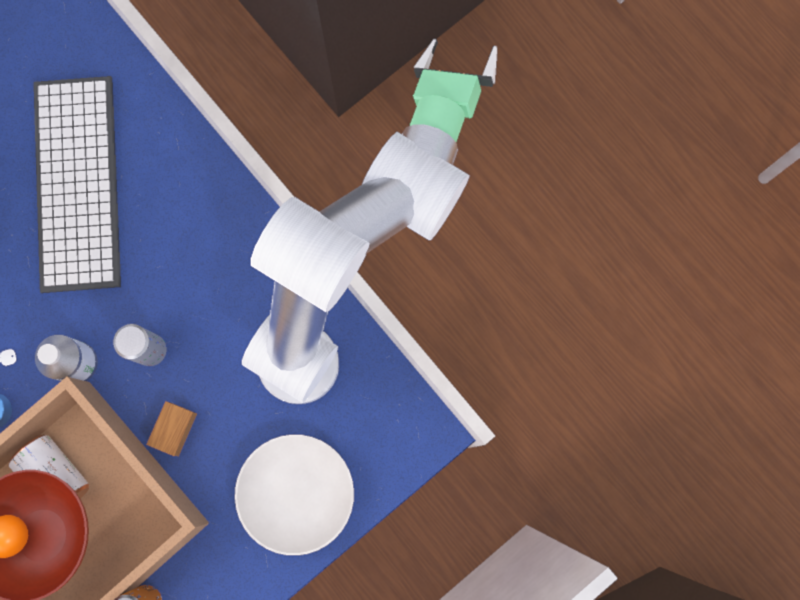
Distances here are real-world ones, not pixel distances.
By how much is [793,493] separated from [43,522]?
180.4cm

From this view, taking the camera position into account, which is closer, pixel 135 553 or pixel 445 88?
pixel 445 88

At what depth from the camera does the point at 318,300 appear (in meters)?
1.29

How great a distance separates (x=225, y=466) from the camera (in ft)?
5.74

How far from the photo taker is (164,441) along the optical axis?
1.72 meters

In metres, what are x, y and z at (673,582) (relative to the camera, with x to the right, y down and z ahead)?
(0.600, 0.620, 2.399)

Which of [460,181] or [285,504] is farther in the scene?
[285,504]

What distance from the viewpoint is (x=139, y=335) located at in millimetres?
1646

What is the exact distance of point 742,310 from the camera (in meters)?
2.72

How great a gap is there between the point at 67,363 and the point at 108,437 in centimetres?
13.0

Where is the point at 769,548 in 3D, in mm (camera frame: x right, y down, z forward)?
(892, 600, 2640)

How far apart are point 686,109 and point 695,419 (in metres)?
0.79

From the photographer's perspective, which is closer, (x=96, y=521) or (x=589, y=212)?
(x=96, y=521)

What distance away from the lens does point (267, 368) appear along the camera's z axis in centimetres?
159.0

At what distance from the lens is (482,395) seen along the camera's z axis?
2696 mm

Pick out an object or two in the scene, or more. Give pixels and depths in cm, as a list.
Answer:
- can (139, 345): 164.4 cm
- keyboard (76, 185): 180.1 cm

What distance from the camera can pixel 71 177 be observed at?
180.3 cm

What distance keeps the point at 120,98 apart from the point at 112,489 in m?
0.65
